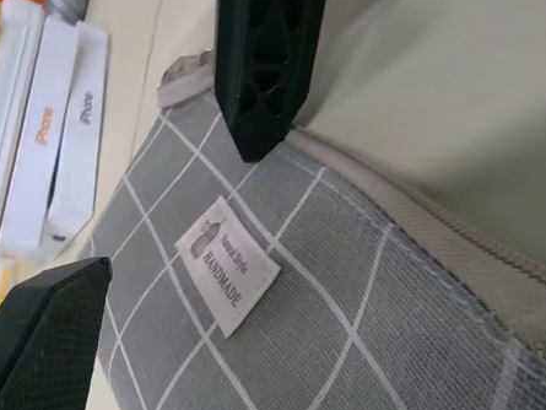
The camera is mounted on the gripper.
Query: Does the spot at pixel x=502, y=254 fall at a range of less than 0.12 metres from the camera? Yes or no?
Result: yes
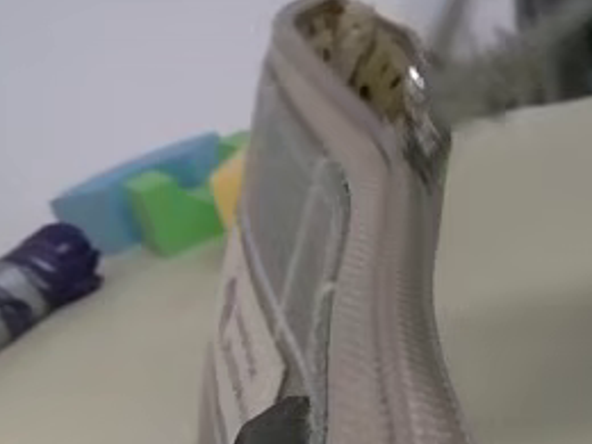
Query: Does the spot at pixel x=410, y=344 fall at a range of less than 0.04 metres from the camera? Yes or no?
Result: no
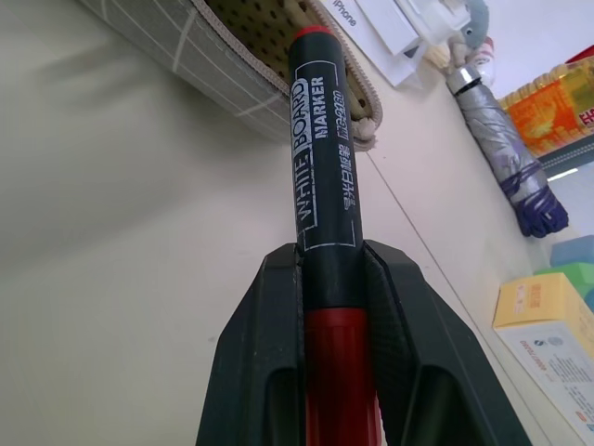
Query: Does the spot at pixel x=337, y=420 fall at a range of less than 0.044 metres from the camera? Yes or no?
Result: no
